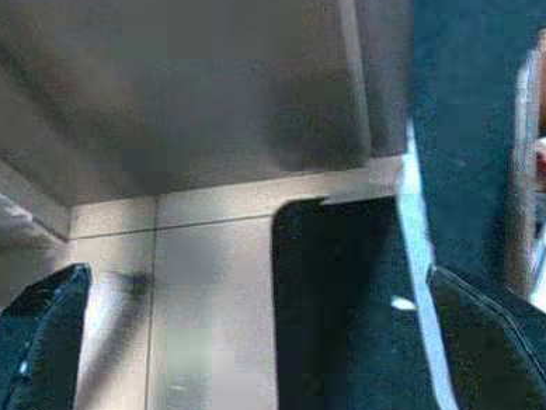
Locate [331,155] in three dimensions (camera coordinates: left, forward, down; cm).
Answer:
(-7.9, 80.1, -6.8)

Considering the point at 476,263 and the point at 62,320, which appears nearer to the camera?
the point at 62,320

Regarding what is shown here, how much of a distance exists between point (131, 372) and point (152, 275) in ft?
0.46

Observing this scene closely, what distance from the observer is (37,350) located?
0.257ft

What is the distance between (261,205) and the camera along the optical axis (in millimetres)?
833

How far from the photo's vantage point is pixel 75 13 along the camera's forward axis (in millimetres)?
505

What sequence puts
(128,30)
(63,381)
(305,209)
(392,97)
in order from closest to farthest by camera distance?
(63,381) < (128,30) < (392,97) < (305,209)

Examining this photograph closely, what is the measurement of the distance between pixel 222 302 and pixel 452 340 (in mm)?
699

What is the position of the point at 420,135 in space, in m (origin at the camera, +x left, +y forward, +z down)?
(-0.203, 0.824, -0.096)

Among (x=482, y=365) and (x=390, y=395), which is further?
(x=390, y=395)

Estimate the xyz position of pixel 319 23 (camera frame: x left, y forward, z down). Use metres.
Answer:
(-0.043, 0.554, -0.173)

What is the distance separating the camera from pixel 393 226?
30.95 inches

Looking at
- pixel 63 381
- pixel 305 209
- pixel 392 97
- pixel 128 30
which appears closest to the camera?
pixel 63 381

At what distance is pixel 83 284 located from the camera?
10.7 centimetres

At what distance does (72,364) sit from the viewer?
0.314 feet

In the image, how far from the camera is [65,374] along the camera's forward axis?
91 millimetres

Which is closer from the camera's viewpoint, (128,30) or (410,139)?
(128,30)

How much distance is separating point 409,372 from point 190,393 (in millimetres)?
281

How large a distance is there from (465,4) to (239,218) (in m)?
0.47

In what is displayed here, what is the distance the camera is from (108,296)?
2.668 feet

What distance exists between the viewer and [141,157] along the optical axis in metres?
0.76

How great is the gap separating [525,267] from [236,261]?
371 millimetres

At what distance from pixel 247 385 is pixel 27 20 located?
507 millimetres
